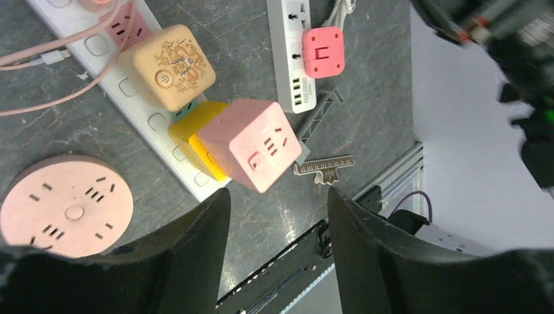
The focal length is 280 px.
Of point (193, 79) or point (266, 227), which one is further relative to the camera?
point (266, 227)

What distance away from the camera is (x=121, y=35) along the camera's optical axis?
25.4 centimetres

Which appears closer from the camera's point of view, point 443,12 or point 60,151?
point 443,12

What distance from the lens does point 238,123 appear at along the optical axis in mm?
234

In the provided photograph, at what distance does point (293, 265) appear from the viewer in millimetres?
520

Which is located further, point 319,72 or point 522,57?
point 319,72

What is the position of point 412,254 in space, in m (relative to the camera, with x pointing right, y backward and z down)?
(0.030, -0.065, 0.022)

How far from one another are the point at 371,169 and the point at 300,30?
353 millimetres

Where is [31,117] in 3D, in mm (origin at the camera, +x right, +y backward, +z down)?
(-224, -251, -36)

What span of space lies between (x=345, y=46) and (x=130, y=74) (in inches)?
14.18

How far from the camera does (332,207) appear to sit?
134 mm

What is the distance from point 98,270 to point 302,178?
449 mm

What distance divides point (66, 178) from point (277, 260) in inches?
13.49

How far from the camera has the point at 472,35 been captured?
0.208 meters

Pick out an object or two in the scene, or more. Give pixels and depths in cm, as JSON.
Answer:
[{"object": "long white power strip", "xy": [153, 120], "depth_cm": 28.7}, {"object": "yellow plug", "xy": [195, 126], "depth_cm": 26.9}, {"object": "tan cube adapter", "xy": [173, 73], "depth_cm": 23.4}, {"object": "pink cube adapter", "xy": [251, 140], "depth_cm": 22.7}]

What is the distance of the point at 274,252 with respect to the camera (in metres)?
0.484

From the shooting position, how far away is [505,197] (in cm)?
64.9

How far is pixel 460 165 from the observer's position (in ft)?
2.278
